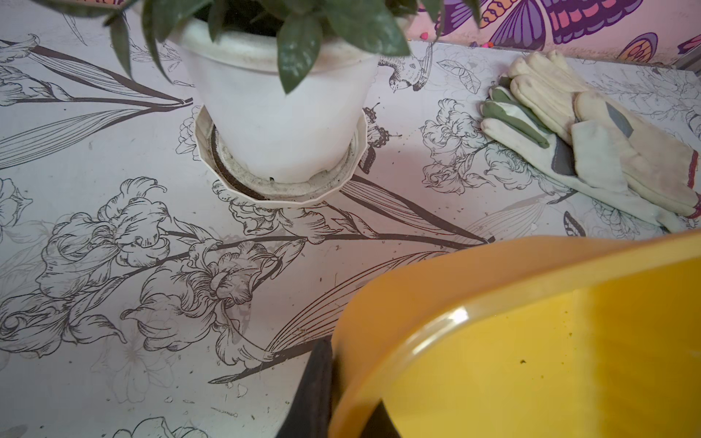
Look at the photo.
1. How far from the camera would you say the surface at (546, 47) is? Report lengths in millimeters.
406 millimeters
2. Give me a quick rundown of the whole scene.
A plant in a white pot sits on a saucer, on a light surface printed with line-drawn flowers. A pair of pale work gloves lies to the right, and part of a large yellow plastic object fills the lower right. Some pink material with butterflies shows along the top edge.
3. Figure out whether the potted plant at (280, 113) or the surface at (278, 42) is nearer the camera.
the surface at (278, 42)
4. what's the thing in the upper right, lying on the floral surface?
It's a pair of pale fabric work gloves.
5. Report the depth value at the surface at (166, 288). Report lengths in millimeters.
193 millimeters
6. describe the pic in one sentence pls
A white-potted plant, a pair of work gloves and a yellow plastic object are on a surface with a black-and-white floral print.
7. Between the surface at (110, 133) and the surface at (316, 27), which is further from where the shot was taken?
the surface at (110, 133)
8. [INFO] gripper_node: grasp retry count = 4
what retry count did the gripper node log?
4 retries
